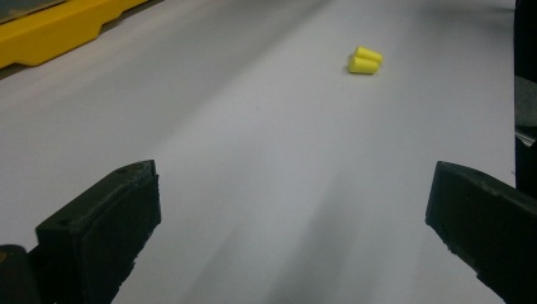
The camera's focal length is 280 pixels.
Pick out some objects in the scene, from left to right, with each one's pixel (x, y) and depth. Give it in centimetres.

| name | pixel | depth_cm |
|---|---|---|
| yellow plastic case | [36, 38] | 18.0 |
| yellow foam earplug | [356, 65] | 22.1 |
| yellow foam earplug | [362, 52] | 22.7 |

